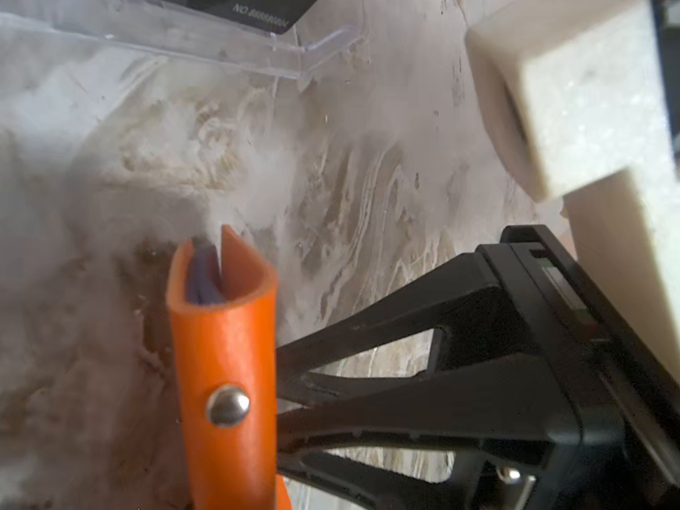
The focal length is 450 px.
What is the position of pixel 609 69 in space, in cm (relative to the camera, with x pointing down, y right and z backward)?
(-2.6, 4.1, -7.5)

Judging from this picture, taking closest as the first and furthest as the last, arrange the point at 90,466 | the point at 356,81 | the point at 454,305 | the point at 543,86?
the point at 543,86 < the point at 90,466 < the point at 454,305 < the point at 356,81

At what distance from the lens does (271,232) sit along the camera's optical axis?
0.162 m

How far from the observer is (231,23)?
0.147 metres

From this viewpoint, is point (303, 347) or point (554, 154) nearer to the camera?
point (554, 154)

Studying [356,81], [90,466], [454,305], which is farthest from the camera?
[356,81]

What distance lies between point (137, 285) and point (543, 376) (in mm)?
103

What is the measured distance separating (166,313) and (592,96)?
107 mm

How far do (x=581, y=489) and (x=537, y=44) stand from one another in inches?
3.61

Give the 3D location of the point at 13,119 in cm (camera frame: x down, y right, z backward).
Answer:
(-2.7, -7.1, -9.2)

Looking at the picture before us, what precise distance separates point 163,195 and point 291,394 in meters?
0.074

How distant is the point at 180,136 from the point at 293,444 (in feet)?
0.292

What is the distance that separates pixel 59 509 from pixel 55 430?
0.017 metres

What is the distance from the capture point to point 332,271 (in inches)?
7.67

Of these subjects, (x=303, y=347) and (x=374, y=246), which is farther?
(x=374, y=246)

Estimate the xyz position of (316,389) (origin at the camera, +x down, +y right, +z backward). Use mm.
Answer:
(43, -9, -152)

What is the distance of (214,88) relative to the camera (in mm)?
142

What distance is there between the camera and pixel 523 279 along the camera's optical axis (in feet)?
0.455

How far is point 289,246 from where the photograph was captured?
0.171 meters

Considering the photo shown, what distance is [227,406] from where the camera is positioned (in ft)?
0.220

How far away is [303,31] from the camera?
18.5cm

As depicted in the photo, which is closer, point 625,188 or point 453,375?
point 625,188

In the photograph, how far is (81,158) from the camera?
0.340ft
